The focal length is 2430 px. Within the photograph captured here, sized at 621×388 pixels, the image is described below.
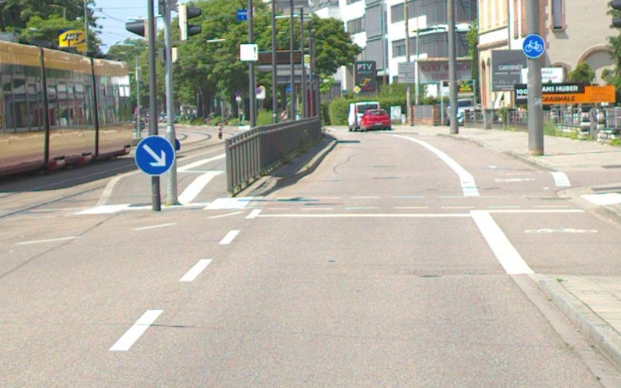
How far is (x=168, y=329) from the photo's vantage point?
55.5 feet

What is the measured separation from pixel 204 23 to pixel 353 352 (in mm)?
22811

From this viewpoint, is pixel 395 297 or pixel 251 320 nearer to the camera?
pixel 251 320

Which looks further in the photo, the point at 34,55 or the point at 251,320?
the point at 34,55

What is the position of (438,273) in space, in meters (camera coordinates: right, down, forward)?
(1.19, 0.74, 22.75)

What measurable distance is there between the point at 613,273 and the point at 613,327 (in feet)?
21.4

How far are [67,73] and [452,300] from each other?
145 ft

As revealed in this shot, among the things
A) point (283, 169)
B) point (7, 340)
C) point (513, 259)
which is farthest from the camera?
point (283, 169)

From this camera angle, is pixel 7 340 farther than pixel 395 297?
No

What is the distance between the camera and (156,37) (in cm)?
3573

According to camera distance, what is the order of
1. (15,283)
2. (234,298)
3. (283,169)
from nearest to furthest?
(234,298)
(15,283)
(283,169)

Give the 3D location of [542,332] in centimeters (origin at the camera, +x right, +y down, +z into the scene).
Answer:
(159, 95, 1673)

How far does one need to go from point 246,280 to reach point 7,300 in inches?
93.0

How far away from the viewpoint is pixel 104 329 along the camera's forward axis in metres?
17.0

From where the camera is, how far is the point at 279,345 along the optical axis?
15804 mm

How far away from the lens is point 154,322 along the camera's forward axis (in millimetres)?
17604

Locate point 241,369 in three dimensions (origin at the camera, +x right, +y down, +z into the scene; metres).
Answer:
(-0.41, 1.03, 14.49)

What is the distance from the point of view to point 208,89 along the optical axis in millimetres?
36200

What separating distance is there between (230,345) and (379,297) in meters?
4.16

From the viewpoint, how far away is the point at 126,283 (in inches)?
846

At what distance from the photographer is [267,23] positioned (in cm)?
4678

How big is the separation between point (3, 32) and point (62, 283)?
33.9m

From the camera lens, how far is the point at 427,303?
1907 centimetres
